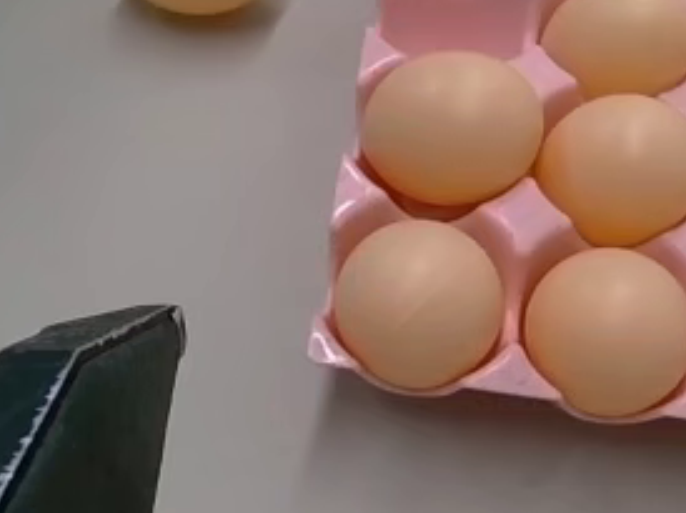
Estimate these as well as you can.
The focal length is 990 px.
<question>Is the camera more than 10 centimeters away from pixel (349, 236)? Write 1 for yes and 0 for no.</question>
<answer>1</answer>
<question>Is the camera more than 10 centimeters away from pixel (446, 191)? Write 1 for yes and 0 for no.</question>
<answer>1</answer>
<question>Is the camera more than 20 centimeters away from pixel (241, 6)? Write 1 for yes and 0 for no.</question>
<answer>1</answer>
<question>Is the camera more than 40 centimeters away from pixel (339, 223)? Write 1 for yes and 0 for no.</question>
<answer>0</answer>
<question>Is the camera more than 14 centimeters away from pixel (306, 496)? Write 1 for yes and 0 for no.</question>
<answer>1</answer>
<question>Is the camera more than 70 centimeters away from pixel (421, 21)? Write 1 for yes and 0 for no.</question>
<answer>0</answer>
